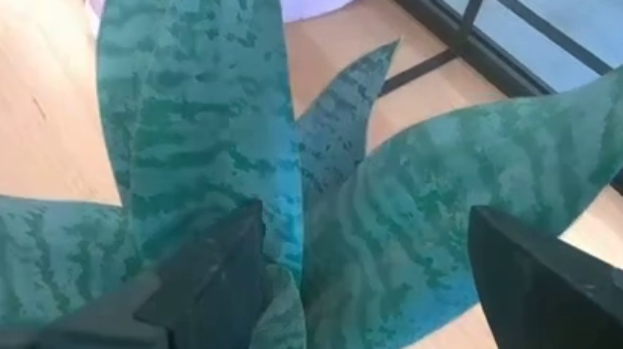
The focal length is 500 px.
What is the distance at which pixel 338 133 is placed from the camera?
15.2 centimetres

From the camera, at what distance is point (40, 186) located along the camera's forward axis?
0.329m

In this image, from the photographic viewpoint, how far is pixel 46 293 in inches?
4.46

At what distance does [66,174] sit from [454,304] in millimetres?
294

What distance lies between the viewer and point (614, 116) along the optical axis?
0.299 feet

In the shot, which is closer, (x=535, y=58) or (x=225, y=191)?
(x=225, y=191)

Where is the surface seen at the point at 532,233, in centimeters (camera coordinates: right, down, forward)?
(4.0, 1.1, 9.0)

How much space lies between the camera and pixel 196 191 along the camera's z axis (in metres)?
0.134

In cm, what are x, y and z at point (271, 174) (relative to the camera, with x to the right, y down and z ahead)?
(-1.1, 0.0, 13.4)

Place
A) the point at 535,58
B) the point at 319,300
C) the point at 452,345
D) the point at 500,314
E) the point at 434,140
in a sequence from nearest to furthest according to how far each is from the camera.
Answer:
the point at 500,314
the point at 434,140
the point at 319,300
the point at 452,345
the point at 535,58

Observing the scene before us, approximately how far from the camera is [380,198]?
13.2 centimetres

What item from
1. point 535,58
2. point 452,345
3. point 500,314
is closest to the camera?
point 500,314

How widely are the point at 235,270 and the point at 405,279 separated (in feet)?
0.183

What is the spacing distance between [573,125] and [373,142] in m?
0.273

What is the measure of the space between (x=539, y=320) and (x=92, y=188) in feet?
1.017

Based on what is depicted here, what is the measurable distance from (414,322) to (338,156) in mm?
53

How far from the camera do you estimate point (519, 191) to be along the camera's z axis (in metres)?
0.106

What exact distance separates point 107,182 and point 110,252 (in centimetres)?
21.7

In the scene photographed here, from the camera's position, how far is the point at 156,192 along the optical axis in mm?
131

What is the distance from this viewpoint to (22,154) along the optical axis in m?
0.342

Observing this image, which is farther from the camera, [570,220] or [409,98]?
[409,98]

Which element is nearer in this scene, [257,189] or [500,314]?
[500,314]

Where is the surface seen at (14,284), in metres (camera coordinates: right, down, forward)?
(-0.063, 0.023, 0.108)
